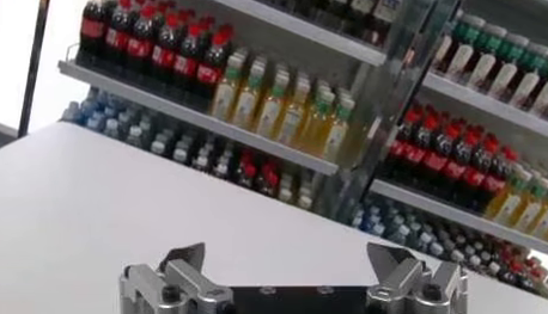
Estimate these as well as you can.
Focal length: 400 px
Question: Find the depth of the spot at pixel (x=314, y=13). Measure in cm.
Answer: 114.5 centimetres

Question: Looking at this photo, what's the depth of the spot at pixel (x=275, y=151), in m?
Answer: 1.203 metres

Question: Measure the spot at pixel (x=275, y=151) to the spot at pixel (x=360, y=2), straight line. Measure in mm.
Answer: 493 millimetres

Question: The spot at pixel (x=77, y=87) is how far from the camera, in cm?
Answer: 171.0 centimetres

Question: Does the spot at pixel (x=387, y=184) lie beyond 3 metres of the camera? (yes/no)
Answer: no

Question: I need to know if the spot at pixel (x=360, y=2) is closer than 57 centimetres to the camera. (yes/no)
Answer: no

